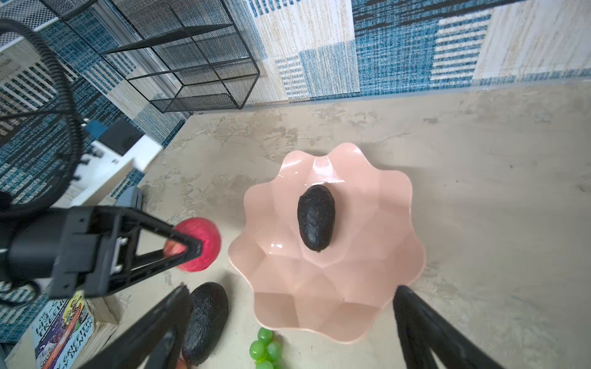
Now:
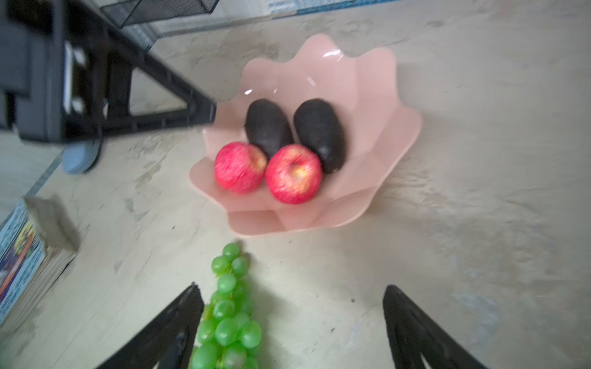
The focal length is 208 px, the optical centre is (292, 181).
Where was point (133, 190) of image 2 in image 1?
hidden
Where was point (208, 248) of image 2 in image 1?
[243, 328]
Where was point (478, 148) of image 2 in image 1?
[479, 242]
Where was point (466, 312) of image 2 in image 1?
out of view
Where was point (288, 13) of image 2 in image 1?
[303, 99]
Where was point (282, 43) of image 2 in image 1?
[299, 128]
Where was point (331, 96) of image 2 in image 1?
[347, 187]
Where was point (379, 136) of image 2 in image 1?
[392, 232]
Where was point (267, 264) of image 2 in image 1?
[299, 348]
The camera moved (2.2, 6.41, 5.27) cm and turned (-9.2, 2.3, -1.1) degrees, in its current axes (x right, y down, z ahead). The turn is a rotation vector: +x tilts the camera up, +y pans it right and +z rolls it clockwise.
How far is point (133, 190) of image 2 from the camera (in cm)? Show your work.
Match in image 1: hidden, so can't triangulate
Estimated depth ≈ 36.7 cm
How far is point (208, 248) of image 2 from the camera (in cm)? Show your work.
Match in image 1: (243, 328)
Lens distortion: small, but non-square pixels can throw off triangulation
Estimated depth ≈ 27.0 cm
